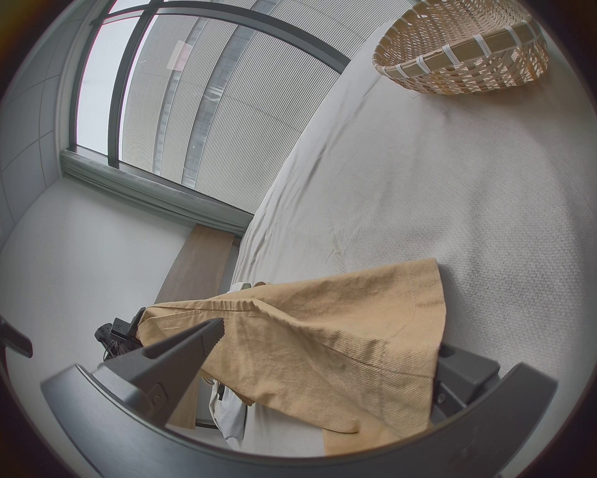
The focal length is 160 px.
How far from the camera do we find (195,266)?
110.4cm

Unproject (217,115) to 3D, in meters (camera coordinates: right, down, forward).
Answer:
(-0.595, -0.922, 0.931)

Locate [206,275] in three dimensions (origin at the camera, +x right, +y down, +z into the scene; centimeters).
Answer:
(-69.5, 27.2, 110.3)

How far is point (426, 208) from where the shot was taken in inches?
4.86

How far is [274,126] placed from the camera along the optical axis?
3.430 ft

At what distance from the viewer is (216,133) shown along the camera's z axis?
1022 millimetres

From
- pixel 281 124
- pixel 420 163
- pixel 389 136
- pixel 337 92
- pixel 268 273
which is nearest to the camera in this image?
pixel 420 163

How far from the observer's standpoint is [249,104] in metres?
0.911

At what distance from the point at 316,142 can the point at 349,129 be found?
212 millimetres

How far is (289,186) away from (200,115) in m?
1.099

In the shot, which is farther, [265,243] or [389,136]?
[265,243]

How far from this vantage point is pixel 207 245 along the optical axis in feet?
4.209

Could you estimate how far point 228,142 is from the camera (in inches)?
42.66

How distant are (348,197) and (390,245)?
4.78 inches

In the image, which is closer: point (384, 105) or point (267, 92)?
point (384, 105)

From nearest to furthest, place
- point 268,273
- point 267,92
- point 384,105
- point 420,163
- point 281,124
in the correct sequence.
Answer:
point 420,163, point 384,105, point 268,273, point 267,92, point 281,124

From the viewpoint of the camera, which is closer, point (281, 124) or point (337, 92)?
point (337, 92)

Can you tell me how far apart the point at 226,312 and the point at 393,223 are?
217mm

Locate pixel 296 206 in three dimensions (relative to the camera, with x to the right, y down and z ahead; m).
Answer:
(-0.003, -0.093, 0.440)

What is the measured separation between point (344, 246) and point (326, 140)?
360 mm

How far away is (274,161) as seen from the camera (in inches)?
48.56

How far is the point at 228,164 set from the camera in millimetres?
1199

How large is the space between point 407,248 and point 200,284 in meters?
1.250
